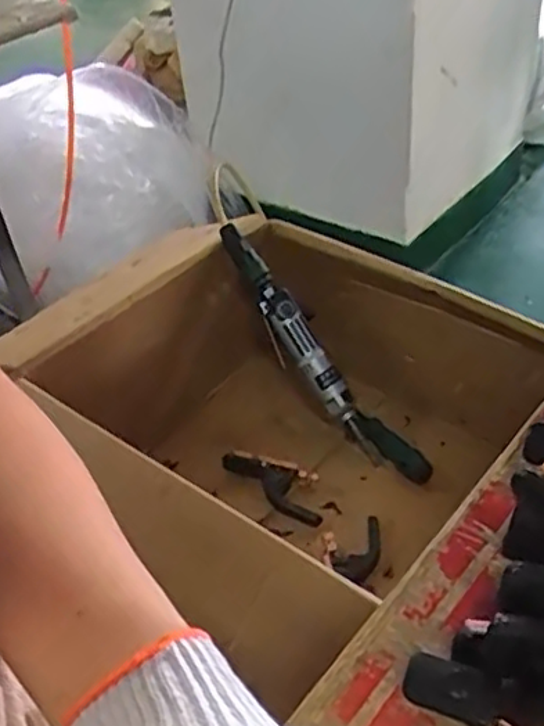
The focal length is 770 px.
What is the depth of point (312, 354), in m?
0.793
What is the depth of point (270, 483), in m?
0.777
